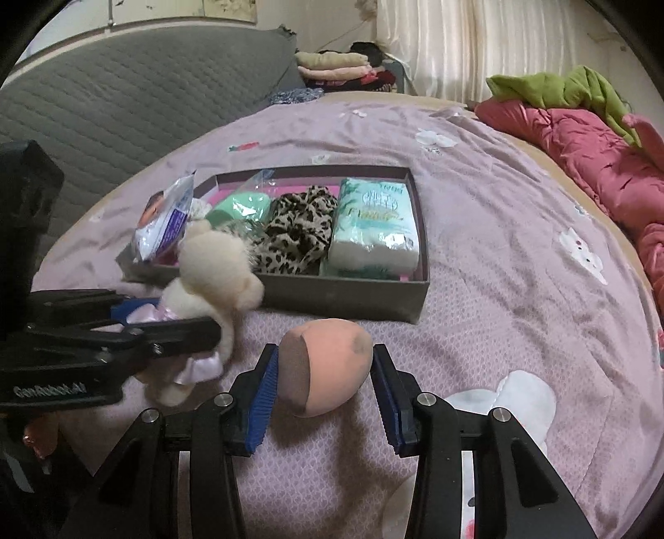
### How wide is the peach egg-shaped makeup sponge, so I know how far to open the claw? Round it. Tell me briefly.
Roughly 4 centimeters.

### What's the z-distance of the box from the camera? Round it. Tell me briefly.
About 16 centimeters.

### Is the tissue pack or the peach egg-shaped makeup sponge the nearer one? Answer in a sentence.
The closer one is the peach egg-shaped makeup sponge.

